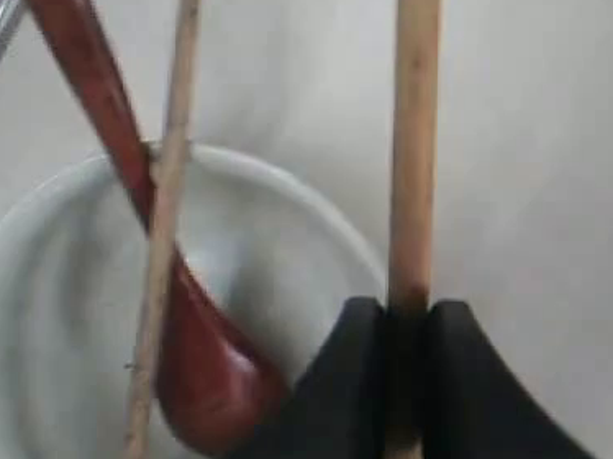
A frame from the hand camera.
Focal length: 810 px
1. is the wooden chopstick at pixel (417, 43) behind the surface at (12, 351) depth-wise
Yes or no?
no
